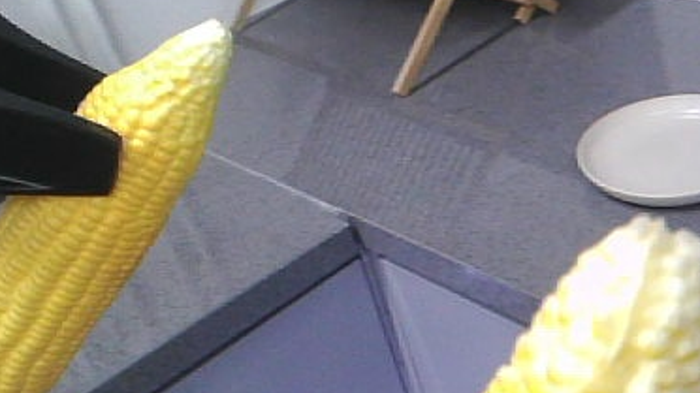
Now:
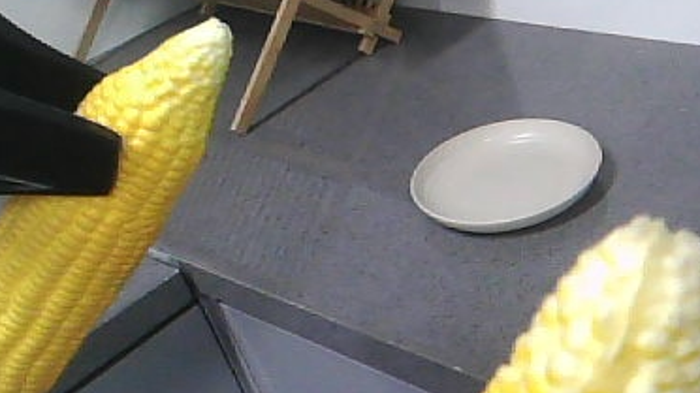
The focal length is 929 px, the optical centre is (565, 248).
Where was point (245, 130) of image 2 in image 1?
[406, 93]
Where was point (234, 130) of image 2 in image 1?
[396, 92]
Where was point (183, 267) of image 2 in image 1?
[353, 222]
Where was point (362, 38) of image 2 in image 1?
[519, 7]
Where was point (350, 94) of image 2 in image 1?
[510, 62]
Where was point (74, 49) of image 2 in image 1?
[239, 7]
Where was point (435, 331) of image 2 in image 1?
hidden
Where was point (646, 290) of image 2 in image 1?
moved
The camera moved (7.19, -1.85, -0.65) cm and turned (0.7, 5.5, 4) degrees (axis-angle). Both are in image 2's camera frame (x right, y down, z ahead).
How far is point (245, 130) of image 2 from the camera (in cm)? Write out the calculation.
Match in image 1: (406, 93)
Lens distortion: small
Without the rotation = (406, 93) rotated by (-0.7, -5.5, -4) degrees = (303, 116)
Parallax in x = 303 - 245 = 58 px
Pixels from centre = 303 - 565 = -262 px
Depth = (focal length * move right - pixels from centre * move ahead) / parallax = (929 * 7.19 - (-262) * (-0.65)) / 58 = (6679.51 - 170.3) / 58 = 6509.21 / 58 = 112.2 cm
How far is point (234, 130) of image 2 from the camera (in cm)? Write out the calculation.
Match in image 1: (396, 92)
Lens distortion: small
Without the rotation = (396, 92) rotated by (-0.7, -5.5, -4) degrees = (292, 116)
Parallax in x = 292 - 234 = 58 px
Pixels from centre = 292 - 565 = -273 px
Depth = (focal length * move right - pixels from centre * move ahead) / parallax = (929 * 7.19 - (-273) * (-0.65)) / 58 = (6679.51 - 177.45) / 58 = 6502.06 / 58 = 112.1 cm
